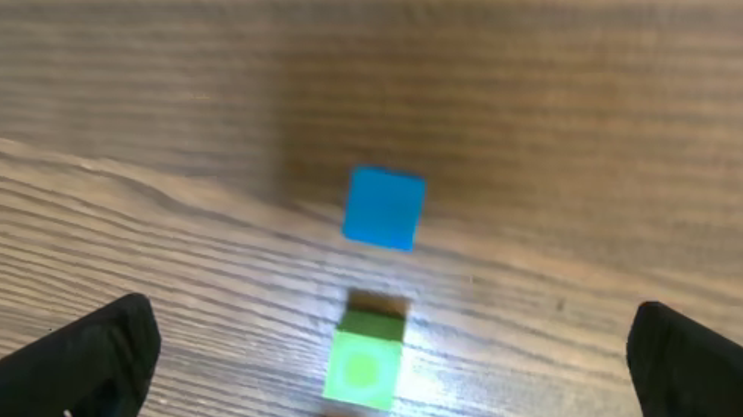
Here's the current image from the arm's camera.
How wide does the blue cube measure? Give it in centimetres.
Close to 2.7 centimetres.
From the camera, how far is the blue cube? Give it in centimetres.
The camera is 18.5 centimetres from the blue cube.
